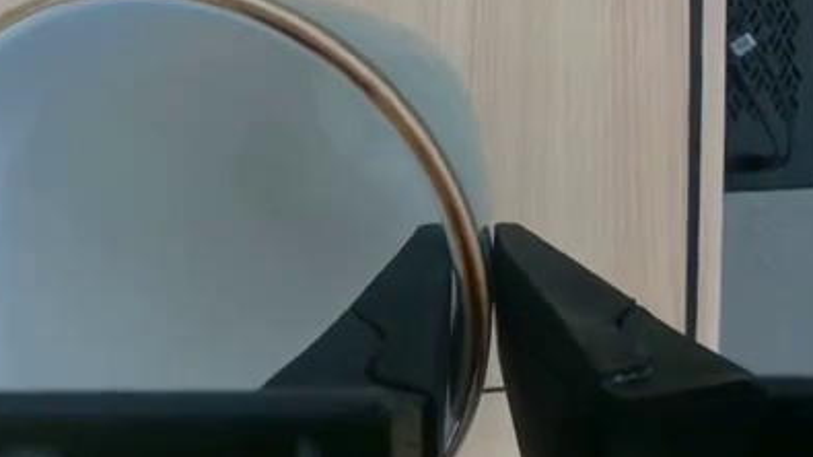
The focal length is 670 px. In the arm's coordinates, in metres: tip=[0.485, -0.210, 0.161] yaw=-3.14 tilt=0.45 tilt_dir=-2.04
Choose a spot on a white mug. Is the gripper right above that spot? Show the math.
White mug: at (175, 153)
Spot straight below the gripper: (339, 194)
Error right in the picture ≈ -0.049 m
Error up in the picture ≈ 0.015 m
Picture right, in the arm's axes = (cos(yaw), sin(yaw)) = (cos(-3.14), sin(-3.14)) = (-1.000, -0.002)
Picture up, in the arm's axes = (-sin(yaw), cos(yaw)) = (0.002, -1.000)
Move = error right · picture right + error up · picture up = -0.049 · (-1.000, -0.002) + 0.015 · (0.002, -1.000) = (0.049, -0.015) m
New position = tip + move = (0.485, -0.210) + (0.049, -0.015) = (0.534, -0.225) m
Distance to move = √(0.049² + (-0.015)²) = 0.051 m
Lined up (within 0.02 m)? 0.051 ≥ 0.02, so no
